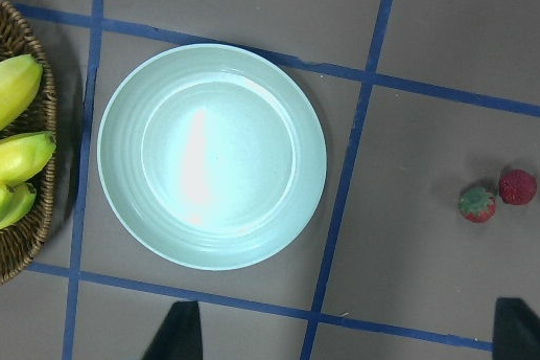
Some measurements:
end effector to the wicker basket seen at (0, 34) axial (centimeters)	26.9
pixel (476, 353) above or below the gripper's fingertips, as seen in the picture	below
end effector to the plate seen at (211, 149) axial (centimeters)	28.4
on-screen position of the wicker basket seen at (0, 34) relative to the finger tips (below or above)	above
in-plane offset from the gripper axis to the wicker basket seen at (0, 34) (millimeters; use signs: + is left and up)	(276, 116)
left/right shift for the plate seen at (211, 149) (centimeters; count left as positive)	10.7
